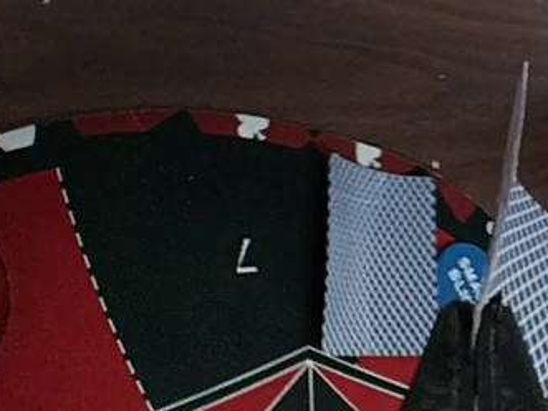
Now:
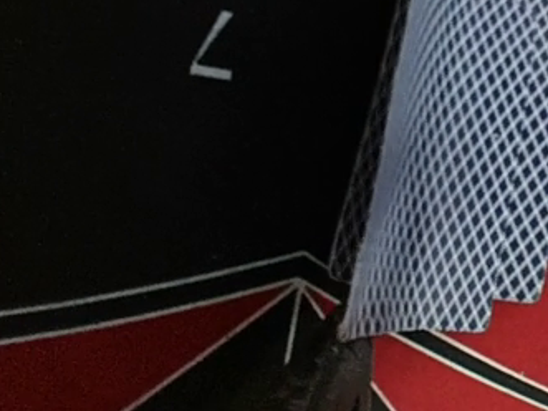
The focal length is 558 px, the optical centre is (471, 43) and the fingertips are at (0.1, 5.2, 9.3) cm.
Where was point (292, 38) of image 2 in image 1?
[280, 244]
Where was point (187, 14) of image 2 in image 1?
[229, 244]
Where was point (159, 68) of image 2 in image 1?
[222, 273]
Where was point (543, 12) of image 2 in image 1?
[409, 192]
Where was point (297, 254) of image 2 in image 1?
[305, 348]
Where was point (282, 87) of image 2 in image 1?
[281, 268]
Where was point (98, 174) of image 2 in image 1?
[206, 329]
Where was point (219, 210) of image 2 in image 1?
[265, 334]
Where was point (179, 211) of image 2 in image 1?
[247, 338]
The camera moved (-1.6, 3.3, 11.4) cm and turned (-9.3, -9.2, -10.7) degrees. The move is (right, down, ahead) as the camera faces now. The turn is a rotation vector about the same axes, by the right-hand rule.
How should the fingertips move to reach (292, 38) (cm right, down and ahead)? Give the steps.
In image 1: (280, 244)
Lens distortion: too large to triangulate
Depth ~ 10.8 cm
Right of the camera = (x - centre x) * depth / focal length = (292 - 471) * 10.8 / 558 = -3.5 cm
Down from the camera = (y - centre y) * depth / focal length = (38 - 43) * 10.8 / 558 = -0.1 cm
Offset = (right, down, depth) - fingertips = (-3.5, -0.1, 10.8) - (0.1, 5.2, 9.3) = (-3.6, -5.3, 1.5) cm
Would closing now pinch that exact spot? no
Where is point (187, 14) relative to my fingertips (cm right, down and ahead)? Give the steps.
In image 1: (229, 244)
Lens distortion: too large to triangulate
Depth ~ 9.4 cm
Right of the camera ~ -5.2 cm
Down from the camera ~ -0.5 cm
Offset = (right, down, depth) - fingertips = (-5.2, -0.5, 9.4) - (0.1, 5.2, 9.3) = (-5.3, -5.7, 0.1) cm
Would closing now pinch that exact spot? no
